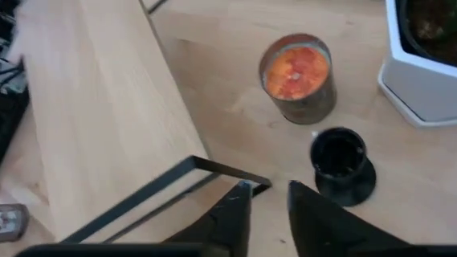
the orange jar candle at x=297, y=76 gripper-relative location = 5.0 centimeters right, then 2.8 centimeters up, then 19.6 centimeters forward
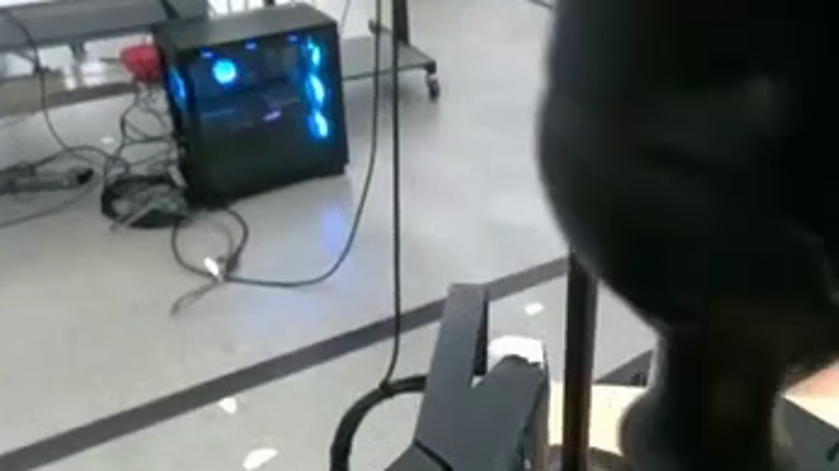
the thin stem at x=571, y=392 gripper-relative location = 0.0 centimeters left, then 2.6 centimeters down, then 3.6 centimeters forward
